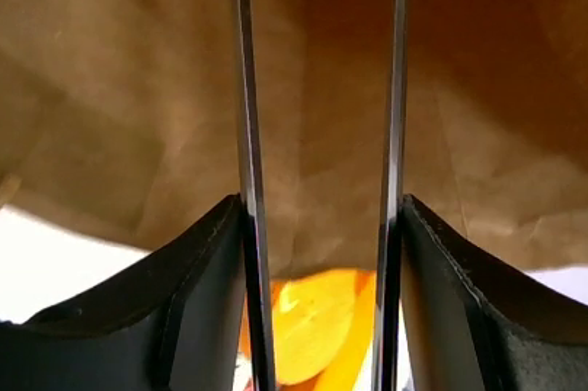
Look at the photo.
Input: Is the bag at [25, 48] most distant from the right or left edge of the photo?
Output: Right
Input: Sliding the bag at [25, 48] straight sideways out of the frame, which way is the longer trip, left or right?
Output: Right
